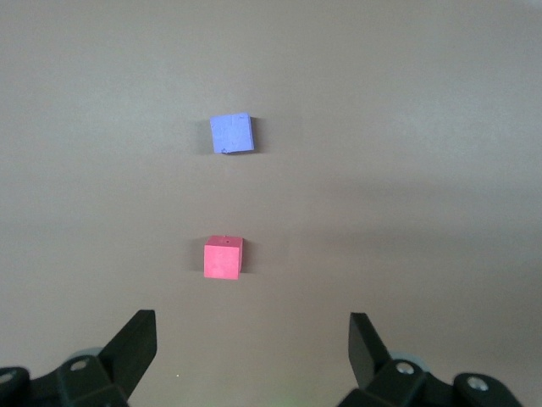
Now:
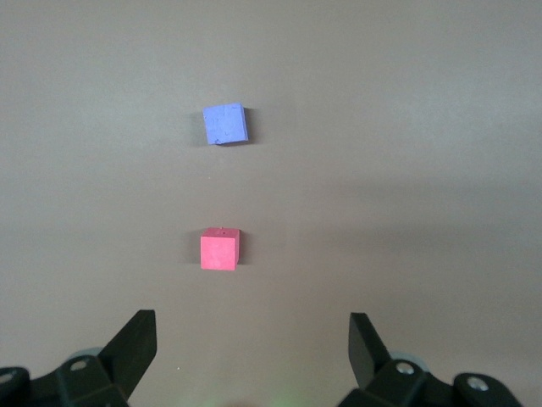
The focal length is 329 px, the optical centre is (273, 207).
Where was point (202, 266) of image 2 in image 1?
[205, 274]
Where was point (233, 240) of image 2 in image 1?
[236, 249]
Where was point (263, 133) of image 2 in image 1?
[270, 143]
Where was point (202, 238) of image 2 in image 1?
[206, 247]
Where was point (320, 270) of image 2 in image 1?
[322, 280]
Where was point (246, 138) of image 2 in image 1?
[252, 148]
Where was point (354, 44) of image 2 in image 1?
[362, 57]
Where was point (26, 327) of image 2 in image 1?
[25, 332]
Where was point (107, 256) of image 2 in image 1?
[109, 262]
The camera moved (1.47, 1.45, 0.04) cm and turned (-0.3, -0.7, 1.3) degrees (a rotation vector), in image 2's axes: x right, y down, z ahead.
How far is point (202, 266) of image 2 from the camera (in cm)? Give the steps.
Match in image 1: (205, 274)
Lens distortion: small
Without the rotation = (205, 274) rotated by (0.3, 0.7, -1.3) degrees = (211, 274)
Shift in x = 211 − 202 = 9 px, too small to triangulate
Estimated depth ≈ 57.3 cm
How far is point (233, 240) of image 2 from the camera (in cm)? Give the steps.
Match in image 1: (236, 249)
Lens distortion: small
Without the rotation = (236, 249) rotated by (0.3, 0.7, -1.3) degrees = (241, 248)
Shift in x = 241 − 233 = 8 px, too small to triangulate
Estimated depth ≈ 56.1 cm
